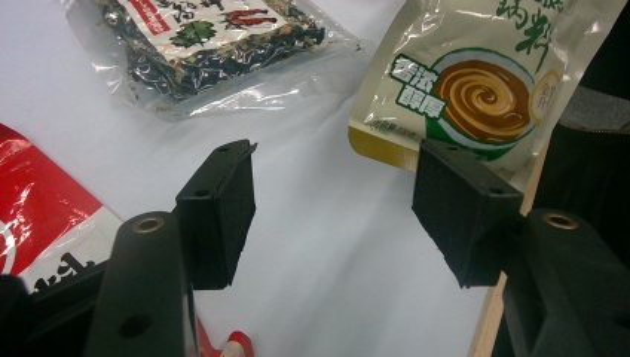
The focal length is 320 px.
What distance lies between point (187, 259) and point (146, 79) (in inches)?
6.70

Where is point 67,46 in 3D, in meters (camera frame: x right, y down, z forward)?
(-0.187, -0.100, 0.241)

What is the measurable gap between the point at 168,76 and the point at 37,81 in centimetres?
9.7

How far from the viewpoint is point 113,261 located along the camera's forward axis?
64 millimetres

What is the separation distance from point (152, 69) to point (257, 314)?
0.544 feet

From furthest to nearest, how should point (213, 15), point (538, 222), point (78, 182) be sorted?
point (213, 15) > point (78, 182) > point (538, 222)

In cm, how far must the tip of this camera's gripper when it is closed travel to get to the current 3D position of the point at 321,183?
8.2

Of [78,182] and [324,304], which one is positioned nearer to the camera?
[324,304]

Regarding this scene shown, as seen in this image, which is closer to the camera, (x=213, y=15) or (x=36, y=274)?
(x=36, y=274)

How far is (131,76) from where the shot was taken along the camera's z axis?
0.204 m

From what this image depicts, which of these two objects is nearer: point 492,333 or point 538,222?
point 538,222

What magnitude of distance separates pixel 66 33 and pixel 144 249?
10.78 inches

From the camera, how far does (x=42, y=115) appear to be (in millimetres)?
203

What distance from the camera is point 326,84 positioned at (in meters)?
0.230

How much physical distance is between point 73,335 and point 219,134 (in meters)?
0.152

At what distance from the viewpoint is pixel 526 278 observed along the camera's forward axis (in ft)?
0.224

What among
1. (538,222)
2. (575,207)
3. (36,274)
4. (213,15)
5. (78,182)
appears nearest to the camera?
(538,222)

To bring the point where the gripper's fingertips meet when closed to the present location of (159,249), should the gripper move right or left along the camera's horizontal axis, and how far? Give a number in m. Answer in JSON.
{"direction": "left", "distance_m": 0.037}

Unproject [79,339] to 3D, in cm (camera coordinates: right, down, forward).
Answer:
(-4.8, 3.3, 6.5)

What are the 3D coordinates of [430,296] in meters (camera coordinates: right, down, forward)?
(0.056, 0.058, 0.158)

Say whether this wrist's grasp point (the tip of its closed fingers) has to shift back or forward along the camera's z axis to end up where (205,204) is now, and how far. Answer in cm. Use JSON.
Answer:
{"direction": "back", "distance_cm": 3.2}

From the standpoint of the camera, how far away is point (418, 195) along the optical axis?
110 mm

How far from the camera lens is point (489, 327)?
0.155 metres

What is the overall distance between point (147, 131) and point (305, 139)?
9.9 centimetres

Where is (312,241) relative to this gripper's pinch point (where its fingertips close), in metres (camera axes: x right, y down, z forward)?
(-0.006, 0.037, 0.061)

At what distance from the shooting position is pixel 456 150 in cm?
9.9

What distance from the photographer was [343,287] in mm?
157
